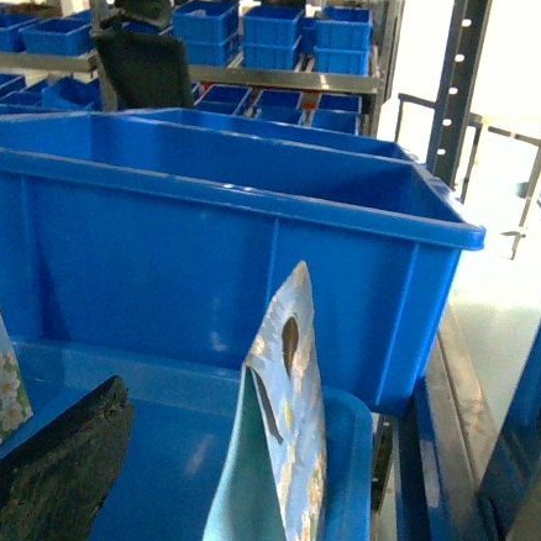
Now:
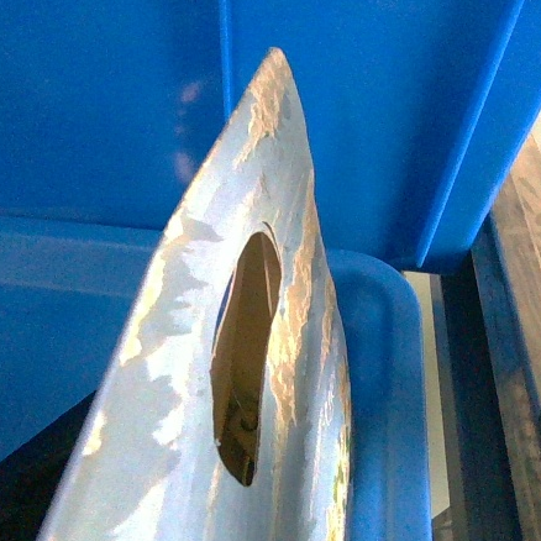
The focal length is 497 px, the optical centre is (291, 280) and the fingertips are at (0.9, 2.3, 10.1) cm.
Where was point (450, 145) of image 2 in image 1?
[388, 330]
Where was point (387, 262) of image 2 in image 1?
[355, 395]
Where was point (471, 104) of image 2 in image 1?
[397, 306]
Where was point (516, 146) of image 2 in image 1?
[428, 334]
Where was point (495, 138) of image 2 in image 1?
[414, 331]
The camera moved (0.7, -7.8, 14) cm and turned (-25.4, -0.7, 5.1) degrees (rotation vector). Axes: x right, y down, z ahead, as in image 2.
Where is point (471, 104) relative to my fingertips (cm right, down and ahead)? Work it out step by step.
Match in image 1: (397, 306)
Lens distortion: small
Without the rotation = (397, 306) rotated by (25.4, 0.7, -5.1) degrees = (404, 64)
Parallax in x = 404 - 471 = -67 px
Pixels from centre = 404 - 291 = 113 px
Depth = (focal length × move right - pixels from centre × move ahead) / parallax = (497 × 0.7 - 113 × 14) / (-67) = (347.9 - 1582) / (-67) = -1234.1 / (-67) = 18.4 cm
Right of the camera = (x - centre x) × depth / focal length = (471 - 291) × 18.4 / 497 = 6.7 cm
Down from the camera = (y - centre y) × depth / focal length = (104 - 280) × 18.4 / 497 = -6.5 cm
Offset = (right, down, depth) - fingertips = (6.7, -6.5, 18.4) - (0.9, 2.3, 10.1) = (5.8, -8.8, 8.3) cm
Between the fingers? no
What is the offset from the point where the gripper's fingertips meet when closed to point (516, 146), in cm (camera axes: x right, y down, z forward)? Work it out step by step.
Match in image 1: (428, 334)
Lens distortion: small
Without the rotation = (428, 334) rotated by (25.4, 0.7, -5.1) degrees = (437, 93)
Parallax in x = 437 - 516 = -79 px
Pixels from centre = 437 - 291 = 146 px
Depth = (focal length × move right - pixels from centre × move ahead) / parallax = (497 × 0.7 - 146 × 14) / (-79) = (347.9 - 2044) / (-79) = -1696.1 / (-79) = 21.5 cm
Right of the camera = (x - centre x) × depth / focal length = (516 - 291) × 21.5 / 497 = 9.7 cm
Down from the camera = (y - centre y) × depth / focal length = (146 - 280) × 21.5 / 497 = -5.8 cm
Offset = (right, down, depth) - fingertips = (9.7, -5.8, 21.5) - (0.9, 2.3, 10.1) = (8.8, -8.1, 11.4) cm
Between the fingers? no
